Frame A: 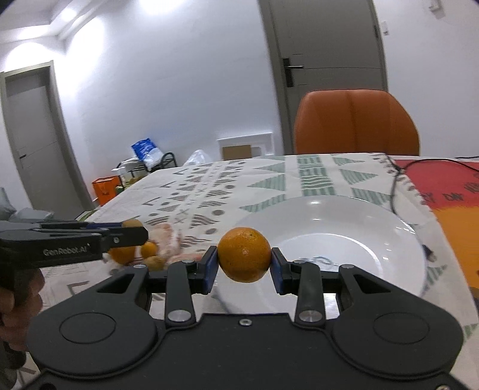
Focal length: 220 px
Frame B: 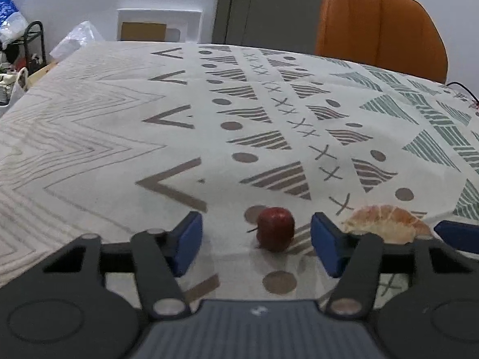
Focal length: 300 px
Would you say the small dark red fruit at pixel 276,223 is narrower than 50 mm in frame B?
yes
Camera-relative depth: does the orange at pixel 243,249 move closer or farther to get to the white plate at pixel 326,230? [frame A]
farther
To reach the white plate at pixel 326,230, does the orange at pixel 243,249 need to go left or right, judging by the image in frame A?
right
